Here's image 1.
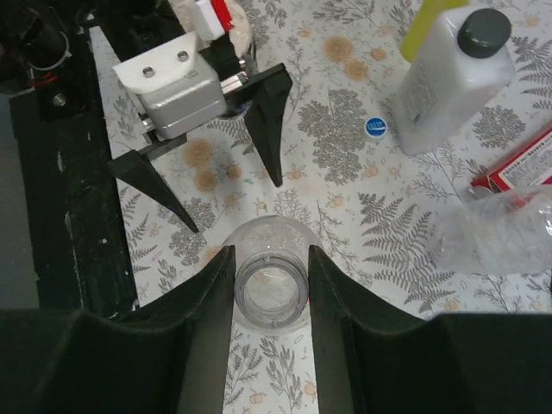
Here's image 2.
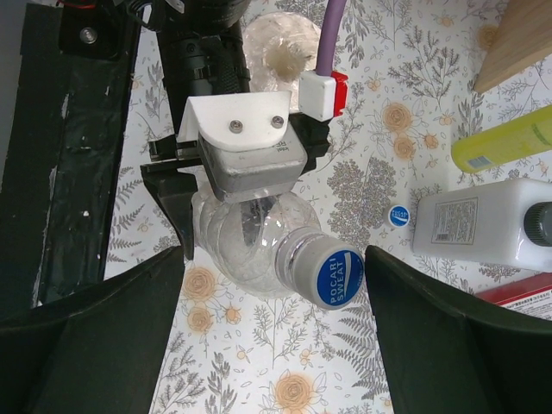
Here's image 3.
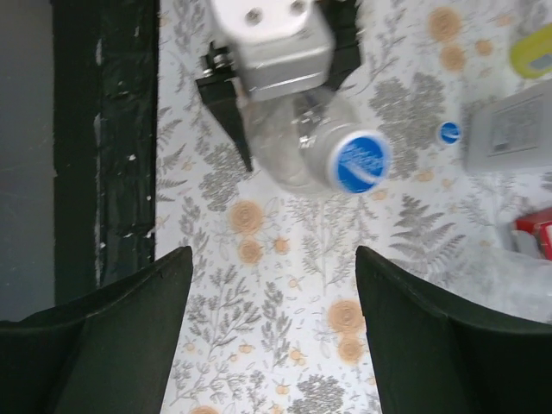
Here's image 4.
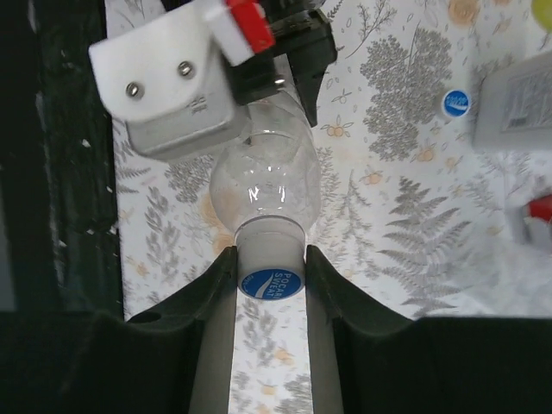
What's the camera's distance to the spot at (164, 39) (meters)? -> 0.111 m
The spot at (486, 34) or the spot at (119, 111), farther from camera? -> the spot at (486, 34)
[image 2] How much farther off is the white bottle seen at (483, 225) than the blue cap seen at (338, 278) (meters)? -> 0.166 m
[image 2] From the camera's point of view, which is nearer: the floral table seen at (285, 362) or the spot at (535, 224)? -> the spot at (535, 224)
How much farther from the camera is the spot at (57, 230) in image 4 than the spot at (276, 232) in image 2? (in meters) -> 0.194 m
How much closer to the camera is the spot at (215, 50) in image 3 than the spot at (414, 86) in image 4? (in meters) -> 0.140 m
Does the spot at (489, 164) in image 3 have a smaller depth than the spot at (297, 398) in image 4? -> no
